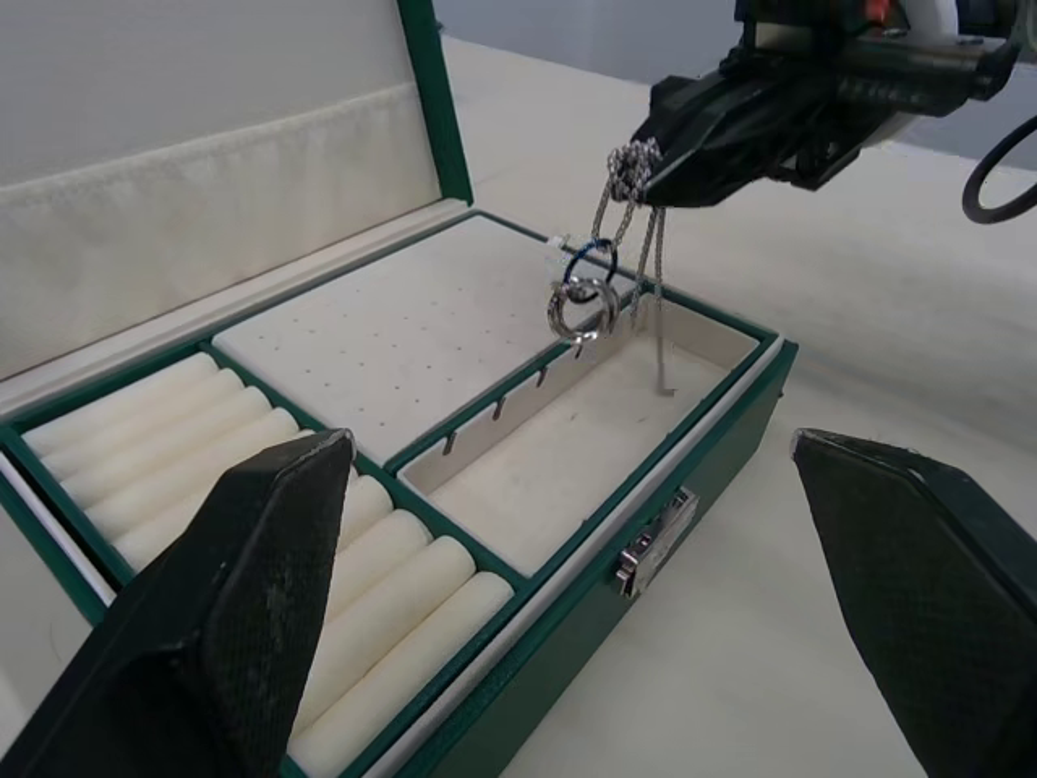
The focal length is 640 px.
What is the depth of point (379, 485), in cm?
17.9
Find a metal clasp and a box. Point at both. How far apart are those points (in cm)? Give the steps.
Metal clasp: pixel (642, 558), depth ≈ 16.5 cm
Box: pixel (376, 303), depth ≈ 24.7 cm
Offset in the image plane ≈ 11.6 cm
Depth offset = 24.7 - 16.5 = 8.2 cm
Distance = √(offset in the image plane² + depth offset²) = √(11.6² + 8.2²) = 14.2 cm
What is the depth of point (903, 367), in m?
0.322
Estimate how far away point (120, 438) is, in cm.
18.9
